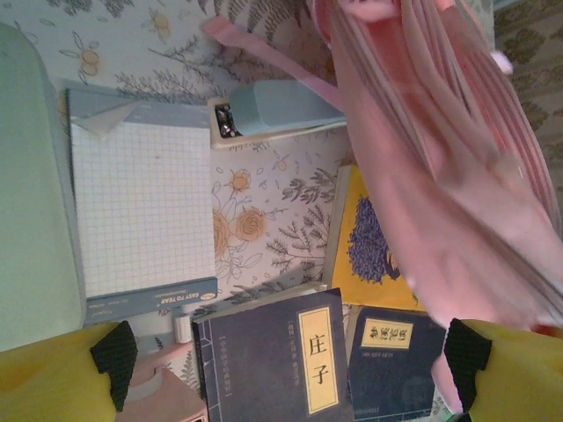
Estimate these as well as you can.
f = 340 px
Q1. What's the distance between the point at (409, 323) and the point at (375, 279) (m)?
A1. 0.095m

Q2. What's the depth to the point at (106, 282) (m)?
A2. 0.216m

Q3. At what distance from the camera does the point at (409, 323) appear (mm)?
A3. 421mm

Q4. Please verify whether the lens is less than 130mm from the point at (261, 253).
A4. No

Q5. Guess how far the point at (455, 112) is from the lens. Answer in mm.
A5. 192mm

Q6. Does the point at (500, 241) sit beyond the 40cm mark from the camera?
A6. No

